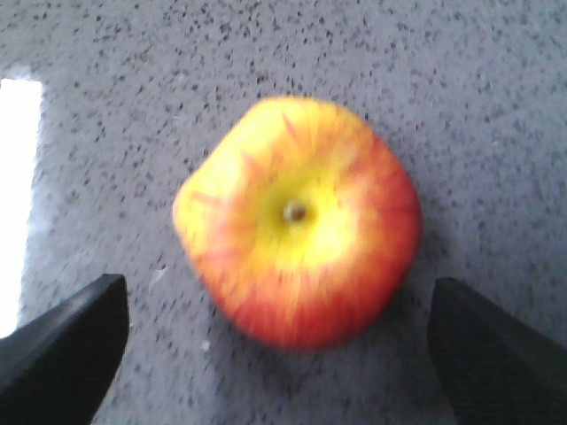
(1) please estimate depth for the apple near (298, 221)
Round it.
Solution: About 5 inches.
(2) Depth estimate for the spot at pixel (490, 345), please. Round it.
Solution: About 3 inches.
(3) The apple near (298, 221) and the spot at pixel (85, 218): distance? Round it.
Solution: About 4 inches.
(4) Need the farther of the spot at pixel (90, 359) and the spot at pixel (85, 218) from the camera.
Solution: The spot at pixel (85, 218).
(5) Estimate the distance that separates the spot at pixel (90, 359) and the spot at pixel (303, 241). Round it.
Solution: About 2 inches.
